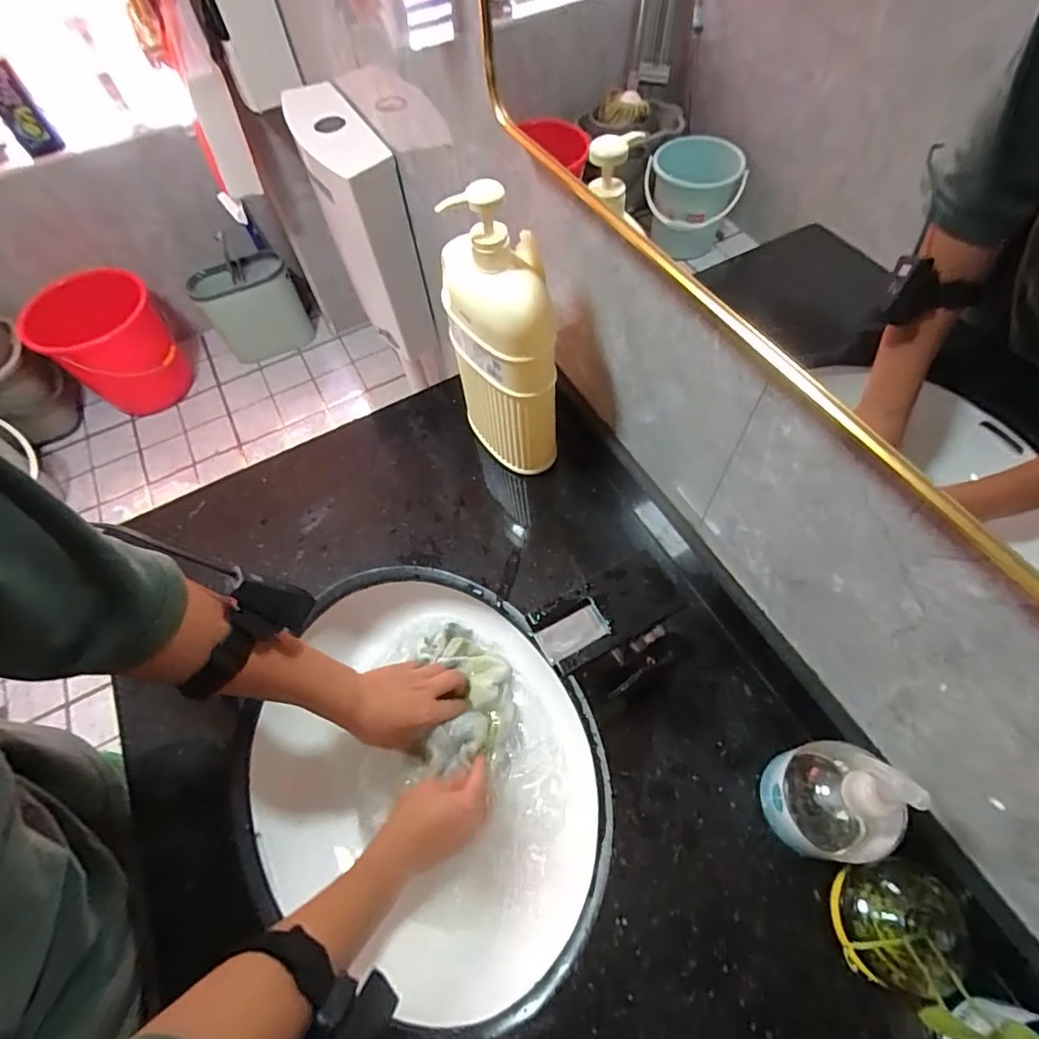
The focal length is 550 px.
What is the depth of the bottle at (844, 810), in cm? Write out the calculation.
Edges: (760, 802), (930, 802)
Real size ~ 12.6 cm
Size in the image = 930 - 760 = 170 px
Distance from the camera = focal length * real size / size in the image = 550 * 12.6 / 170 = 40.8 cm
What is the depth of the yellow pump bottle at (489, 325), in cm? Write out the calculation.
Edges: (472, 182), (533, 475)
Real size ~ 30.7 cm
Size in the image = sqrt((533 - 472)**2 + (475 - 182)**2) = 299 px
Distance from the camera = focal length * real size / size in the image = 550 * 30.7 / 299 = 56.5 cm
